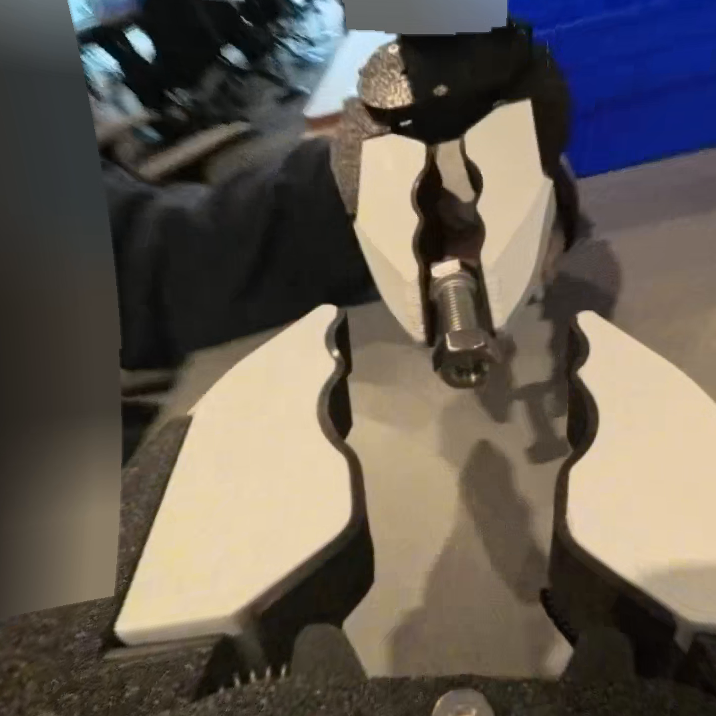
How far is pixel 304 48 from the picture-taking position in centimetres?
510.7

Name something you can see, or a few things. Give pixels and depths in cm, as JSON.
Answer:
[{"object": "nut", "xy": [464, 346], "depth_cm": 14.2}]

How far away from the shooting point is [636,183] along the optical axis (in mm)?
335

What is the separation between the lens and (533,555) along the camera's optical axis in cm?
17.9

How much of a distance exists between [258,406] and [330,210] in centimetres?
22.5

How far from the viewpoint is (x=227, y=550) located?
0.073 metres

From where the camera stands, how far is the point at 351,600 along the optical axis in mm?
76

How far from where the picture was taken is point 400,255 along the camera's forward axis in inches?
7.04

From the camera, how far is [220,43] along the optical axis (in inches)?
124.30

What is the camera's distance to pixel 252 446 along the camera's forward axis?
88mm

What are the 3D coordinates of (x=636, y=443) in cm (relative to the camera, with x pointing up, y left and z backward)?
(-1.3, -4.4, -7.8)

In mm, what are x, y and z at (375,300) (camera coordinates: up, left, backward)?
(36, -14, -337)
